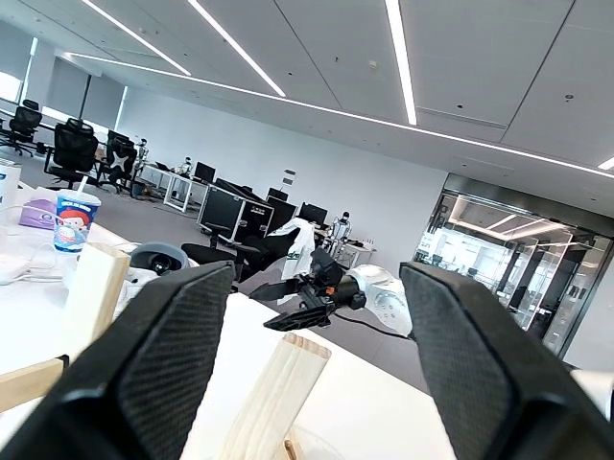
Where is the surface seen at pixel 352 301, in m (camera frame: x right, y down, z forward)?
(0.056, 0.072, 0.415)

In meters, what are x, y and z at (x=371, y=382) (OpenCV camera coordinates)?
(0.134, 0.303, 0.668)

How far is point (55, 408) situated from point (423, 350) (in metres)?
0.081

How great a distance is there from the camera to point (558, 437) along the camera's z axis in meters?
0.044

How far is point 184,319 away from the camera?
6.7 cm

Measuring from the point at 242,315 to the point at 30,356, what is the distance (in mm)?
417

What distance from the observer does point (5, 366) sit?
37.4cm

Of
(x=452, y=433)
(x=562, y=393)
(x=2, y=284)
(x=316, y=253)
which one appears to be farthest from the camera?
(x=2, y=284)

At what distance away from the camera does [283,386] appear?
227mm

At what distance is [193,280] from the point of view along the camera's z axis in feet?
0.240

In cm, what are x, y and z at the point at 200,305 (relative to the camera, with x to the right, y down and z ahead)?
(-2.9, 1.4, 7.5)

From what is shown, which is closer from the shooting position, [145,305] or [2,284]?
[145,305]

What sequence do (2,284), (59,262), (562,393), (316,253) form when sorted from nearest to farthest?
1. (562,393)
2. (316,253)
3. (2,284)
4. (59,262)

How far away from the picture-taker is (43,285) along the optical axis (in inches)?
23.26

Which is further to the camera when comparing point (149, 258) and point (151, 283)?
point (149, 258)

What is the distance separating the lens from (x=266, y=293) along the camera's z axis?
0.405 m

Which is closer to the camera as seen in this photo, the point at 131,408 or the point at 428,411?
the point at 131,408

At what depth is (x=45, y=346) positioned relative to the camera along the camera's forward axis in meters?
0.437

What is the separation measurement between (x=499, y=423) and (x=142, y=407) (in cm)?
6.4

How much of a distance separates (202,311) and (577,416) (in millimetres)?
77

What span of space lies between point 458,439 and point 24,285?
2.568 ft

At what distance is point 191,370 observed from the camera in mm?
71

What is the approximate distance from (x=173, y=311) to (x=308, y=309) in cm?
31.9
